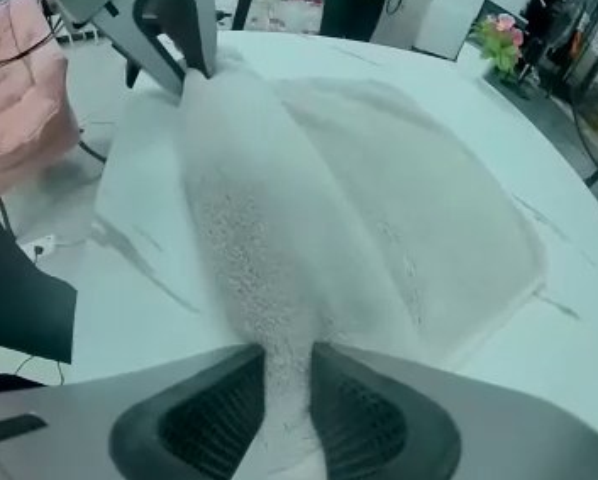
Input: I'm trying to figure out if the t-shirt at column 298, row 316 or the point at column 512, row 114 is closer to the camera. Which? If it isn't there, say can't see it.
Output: can't see it
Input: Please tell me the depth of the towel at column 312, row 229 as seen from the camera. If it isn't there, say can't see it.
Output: 14.7 centimeters.
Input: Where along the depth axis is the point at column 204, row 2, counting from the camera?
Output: 15.7 centimeters.
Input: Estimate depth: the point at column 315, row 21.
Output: 192.4 centimeters.
